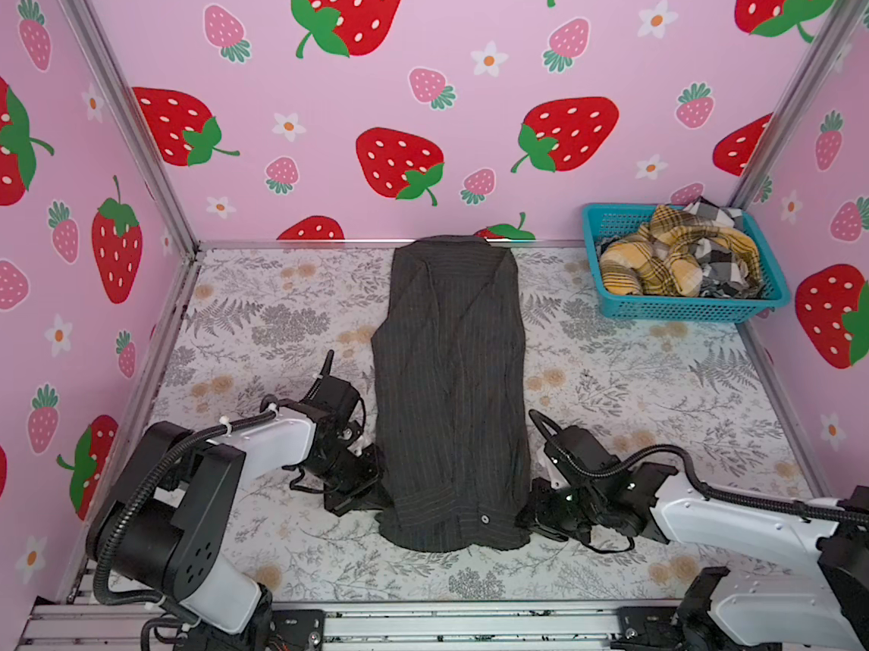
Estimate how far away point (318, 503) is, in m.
0.873
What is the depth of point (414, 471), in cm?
90.1
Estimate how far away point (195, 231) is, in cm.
124.6
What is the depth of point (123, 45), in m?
0.922
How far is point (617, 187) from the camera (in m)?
1.178
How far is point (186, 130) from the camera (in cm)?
104.5
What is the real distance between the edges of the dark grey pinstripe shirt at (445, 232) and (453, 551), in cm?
66.1
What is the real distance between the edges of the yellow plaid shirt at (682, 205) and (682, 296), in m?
0.225
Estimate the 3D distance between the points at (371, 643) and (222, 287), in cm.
72.5
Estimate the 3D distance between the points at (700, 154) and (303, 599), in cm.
106.3
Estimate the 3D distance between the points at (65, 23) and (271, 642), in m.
0.961
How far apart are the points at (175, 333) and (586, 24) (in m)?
0.940
